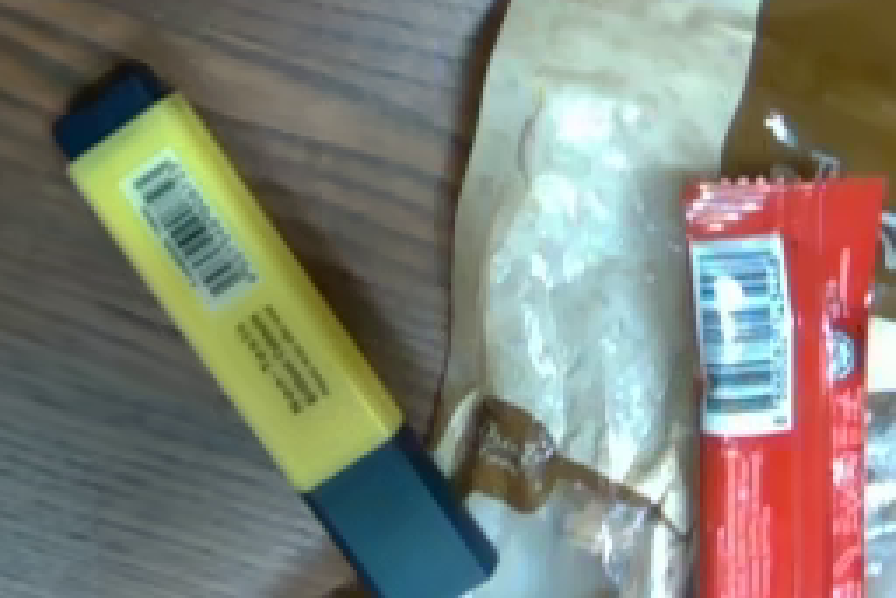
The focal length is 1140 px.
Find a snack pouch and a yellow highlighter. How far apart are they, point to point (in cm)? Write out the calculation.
Snack pouch: pixel (708, 57), depth ≈ 20.2 cm
Yellow highlighter: pixel (155, 180), depth ≈ 20.4 cm
Offset in the image plane ≈ 10.1 cm
Depth offset = 20.4 - 20.2 = 0.2 cm
Total distance = √(offset in the image plane² + depth offset²) = √(10.1² + 0.2²) = 10.1 cm
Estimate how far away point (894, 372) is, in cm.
19.8
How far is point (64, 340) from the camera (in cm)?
22.7
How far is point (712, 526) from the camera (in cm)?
19.2
